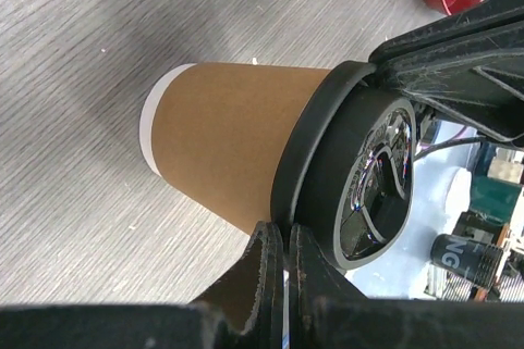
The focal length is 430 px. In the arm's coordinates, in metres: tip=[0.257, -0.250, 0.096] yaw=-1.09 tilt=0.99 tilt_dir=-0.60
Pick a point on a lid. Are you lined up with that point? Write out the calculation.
Lid: pixel (362, 174)
Spot straight below the gripper: (231, 207)
Error right in the image ≈ 0.021 m
Error up in the image ≈ 0.018 m
Image right, in the arm's axes = (cos(yaw), sin(yaw)) = (cos(-1.09), sin(-1.09)) = (0.462, -0.887)
Image up, in the arm's axes = (-sin(yaw), cos(yaw)) = (0.887, 0.462)
Move = error right × image right + error up × image up = 0.021 × (0.462, -0.887) + 0.018 × (0.887, 0.462) = (0.026, -0.010) m
Goal = tip + move = (0.257, -0.250) + (0.026, -0.010) = (0.283, -0.260) m
Distance to move = √(0.026² + (-0.010)²) = 0.028 m
Lined up (within 0.02 m)? 0.028 ≥ 0.02, so no
